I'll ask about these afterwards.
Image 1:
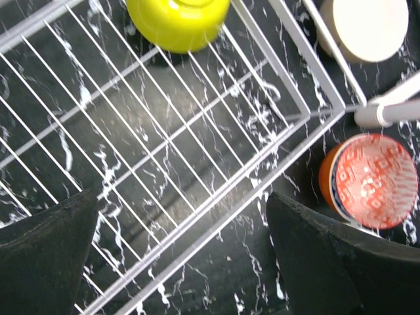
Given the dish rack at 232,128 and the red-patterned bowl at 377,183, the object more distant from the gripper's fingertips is the red-patterned bowl.
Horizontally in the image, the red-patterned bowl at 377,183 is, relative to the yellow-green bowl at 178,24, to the right.
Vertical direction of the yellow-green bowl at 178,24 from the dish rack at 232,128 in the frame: up
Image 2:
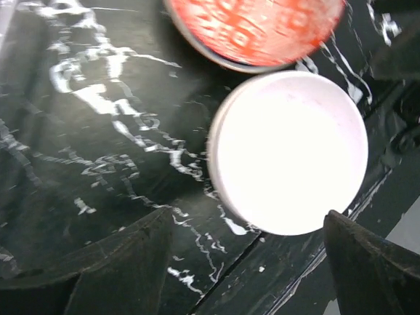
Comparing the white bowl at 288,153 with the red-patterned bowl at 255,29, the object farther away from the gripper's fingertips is the red-patterned bowl.
